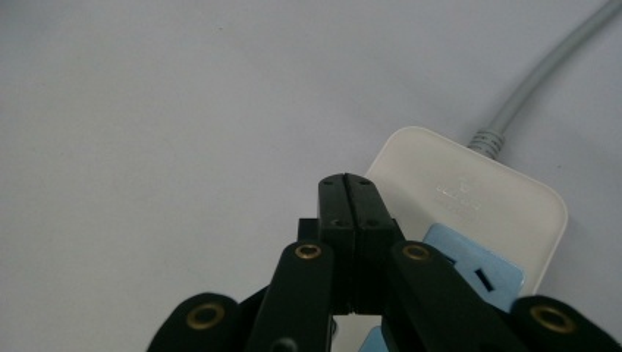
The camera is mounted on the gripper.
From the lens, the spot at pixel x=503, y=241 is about 11cm away.
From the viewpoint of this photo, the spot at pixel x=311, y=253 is 7cm away.
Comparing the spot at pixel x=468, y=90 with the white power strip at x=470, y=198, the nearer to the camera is the white power strip at x=470, y=198.
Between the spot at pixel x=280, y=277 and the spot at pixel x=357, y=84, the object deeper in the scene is the spot at pixel x=357, y=84.
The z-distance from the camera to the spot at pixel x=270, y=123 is 18cm.
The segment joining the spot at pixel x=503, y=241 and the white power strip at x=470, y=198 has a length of 2cm.
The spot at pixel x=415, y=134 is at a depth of 13cm.
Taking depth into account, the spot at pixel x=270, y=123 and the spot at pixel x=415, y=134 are 8cm apart.
